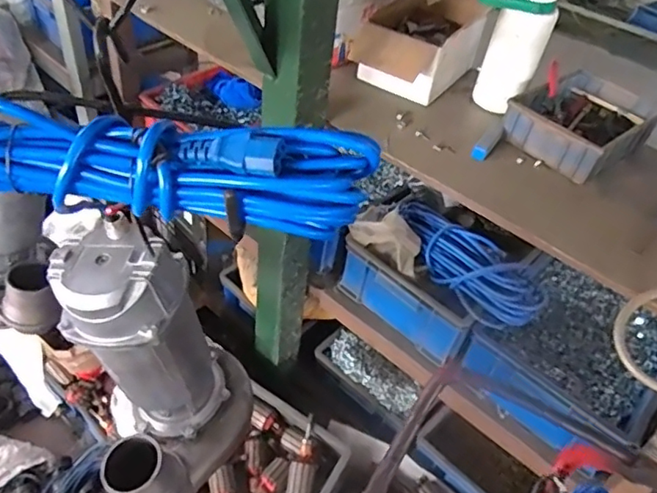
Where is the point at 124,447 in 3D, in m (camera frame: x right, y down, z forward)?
(-0.251, 0.246, 0.678)

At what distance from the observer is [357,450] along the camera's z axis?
131.5cm

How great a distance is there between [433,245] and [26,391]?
122.8 centimetres

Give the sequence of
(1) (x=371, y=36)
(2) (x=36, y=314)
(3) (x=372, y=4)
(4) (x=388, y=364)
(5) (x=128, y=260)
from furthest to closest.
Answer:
(4) (x=388, y=364) > (3) (x=372, y=4) > (1) (x=371, y=36) > (2) (x=36, y=314) > (5) (x=128, y=260)

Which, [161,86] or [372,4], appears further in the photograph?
[161,86]

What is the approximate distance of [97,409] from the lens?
4.796 ft

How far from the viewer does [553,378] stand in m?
1.074

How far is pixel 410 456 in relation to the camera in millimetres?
1277

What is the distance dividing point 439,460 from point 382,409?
0.162m

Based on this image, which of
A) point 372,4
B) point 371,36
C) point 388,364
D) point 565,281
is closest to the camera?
point 371,36

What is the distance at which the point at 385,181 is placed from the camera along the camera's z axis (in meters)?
1.312

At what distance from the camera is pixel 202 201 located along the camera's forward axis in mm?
357

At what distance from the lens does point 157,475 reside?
25.40 inches

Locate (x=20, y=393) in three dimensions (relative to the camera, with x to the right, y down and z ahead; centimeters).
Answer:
(-88.0, 41.9, 155.6)

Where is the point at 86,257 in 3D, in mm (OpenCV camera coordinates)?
(-259, 12, 583)

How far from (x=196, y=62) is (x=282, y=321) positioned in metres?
0.950

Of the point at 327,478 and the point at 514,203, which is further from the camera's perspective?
the point at 327,478

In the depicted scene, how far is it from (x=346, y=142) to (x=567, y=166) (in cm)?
68.2

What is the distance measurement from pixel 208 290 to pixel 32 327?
0.777m

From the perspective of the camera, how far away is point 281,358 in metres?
1.362

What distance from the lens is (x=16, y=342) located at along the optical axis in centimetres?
158.5
